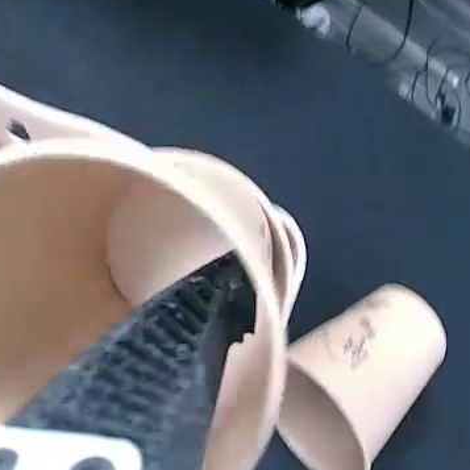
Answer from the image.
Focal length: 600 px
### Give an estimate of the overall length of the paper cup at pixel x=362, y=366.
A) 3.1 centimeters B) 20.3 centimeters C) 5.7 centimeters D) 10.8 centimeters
D

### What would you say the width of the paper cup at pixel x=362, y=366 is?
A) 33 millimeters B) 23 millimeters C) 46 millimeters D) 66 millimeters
D

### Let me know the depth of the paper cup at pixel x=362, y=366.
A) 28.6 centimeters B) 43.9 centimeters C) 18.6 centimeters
A

